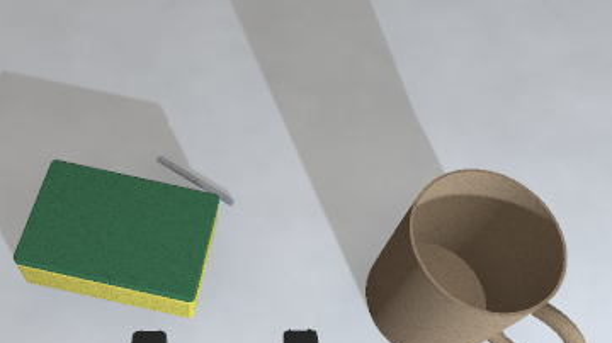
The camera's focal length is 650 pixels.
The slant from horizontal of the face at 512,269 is 89 deg.
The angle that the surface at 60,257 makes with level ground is 0 deg.
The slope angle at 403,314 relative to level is 89 deg.
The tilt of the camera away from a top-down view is 31 deg.
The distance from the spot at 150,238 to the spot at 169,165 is 77 mm.
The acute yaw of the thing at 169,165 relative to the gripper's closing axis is 33 deg.
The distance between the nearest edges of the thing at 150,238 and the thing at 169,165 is 14 mm.
